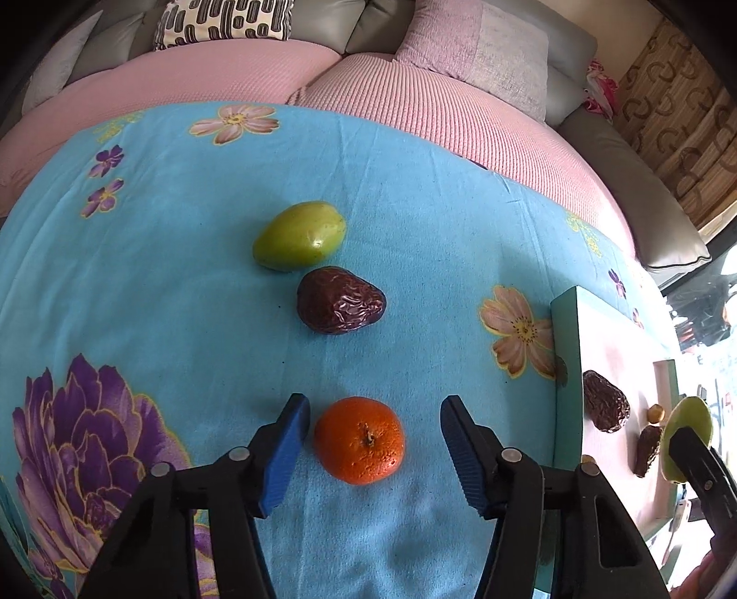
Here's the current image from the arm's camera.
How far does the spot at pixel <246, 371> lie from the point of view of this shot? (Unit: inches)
~4.9 inches
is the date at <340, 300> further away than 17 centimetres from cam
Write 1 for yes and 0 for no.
0
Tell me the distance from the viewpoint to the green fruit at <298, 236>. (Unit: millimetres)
~136 millimetres
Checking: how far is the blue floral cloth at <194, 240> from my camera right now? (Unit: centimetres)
~14.2 centimetres
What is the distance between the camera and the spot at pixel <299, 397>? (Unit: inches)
~4.5 inches
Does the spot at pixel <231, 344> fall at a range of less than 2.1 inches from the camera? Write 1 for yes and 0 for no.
0
